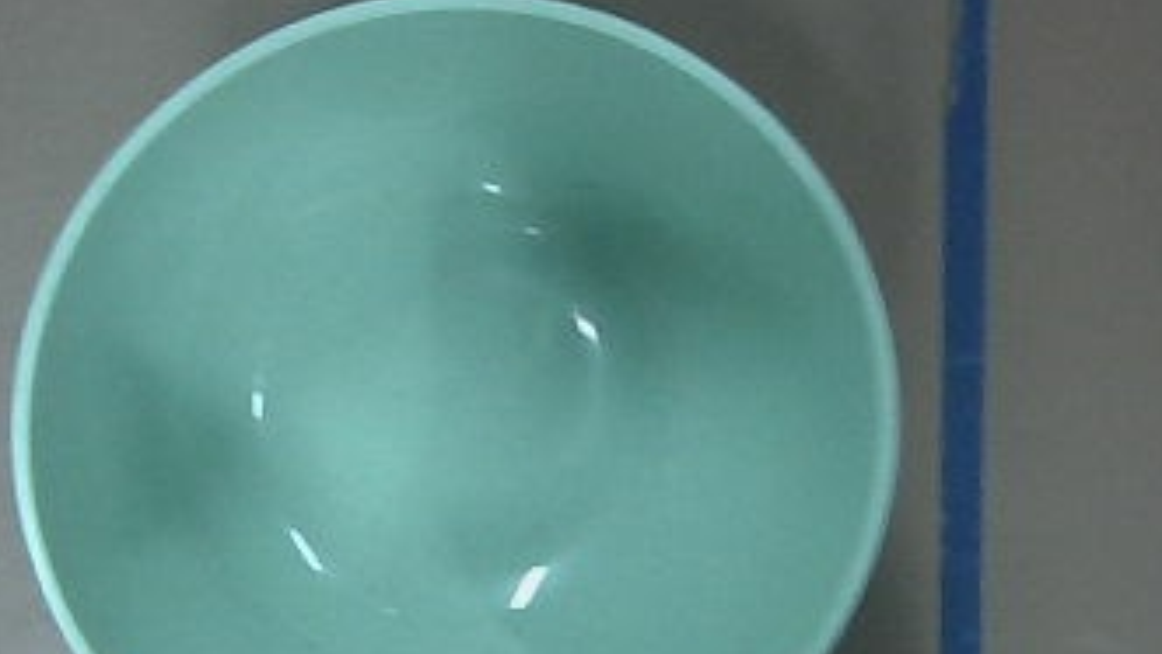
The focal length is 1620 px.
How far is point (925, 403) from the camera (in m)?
0.366
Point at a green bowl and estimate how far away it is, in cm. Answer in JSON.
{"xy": [460, 386], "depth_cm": 34.7}
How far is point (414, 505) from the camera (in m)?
0.350
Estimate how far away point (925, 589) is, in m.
0.372
